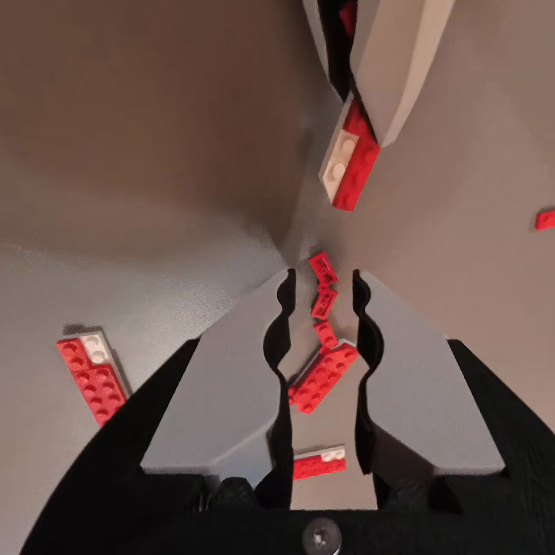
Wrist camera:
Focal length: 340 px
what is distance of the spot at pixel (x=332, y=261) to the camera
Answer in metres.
0.160

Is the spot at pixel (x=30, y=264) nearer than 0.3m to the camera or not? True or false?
true

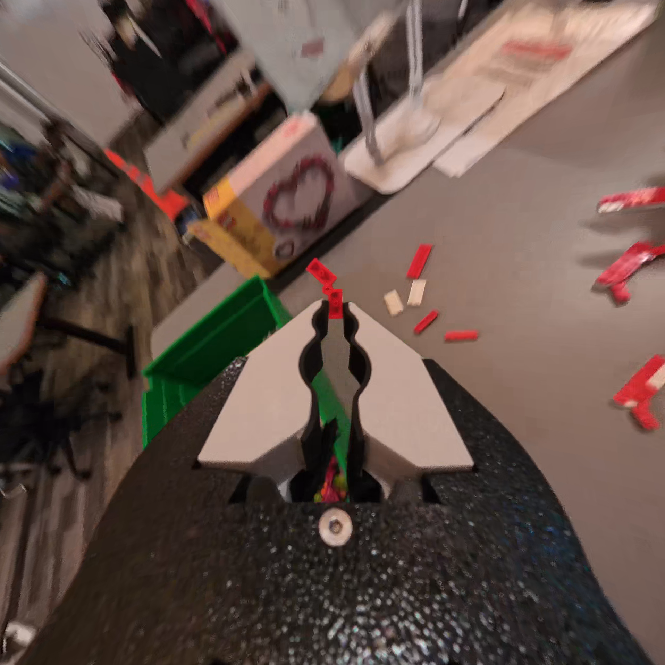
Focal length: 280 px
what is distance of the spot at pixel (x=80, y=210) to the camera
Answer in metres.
4.980

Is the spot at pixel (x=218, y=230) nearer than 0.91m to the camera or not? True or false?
true

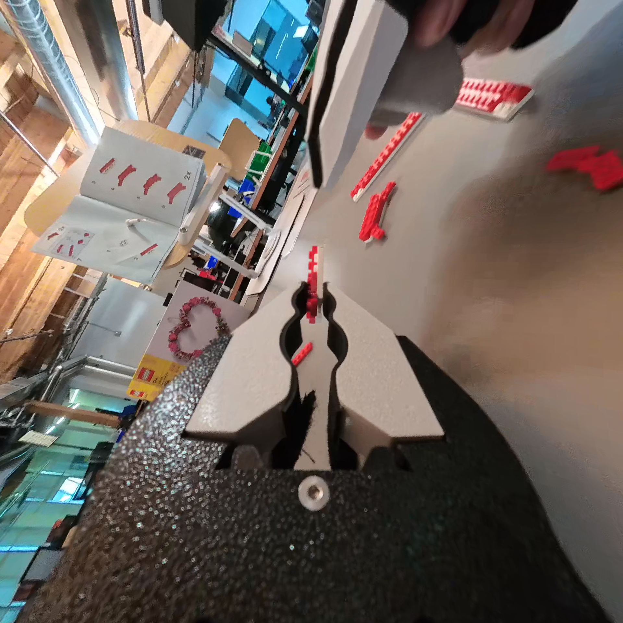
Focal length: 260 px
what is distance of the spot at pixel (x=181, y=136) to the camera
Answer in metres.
0.568

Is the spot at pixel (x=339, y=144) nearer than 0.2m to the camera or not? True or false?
true

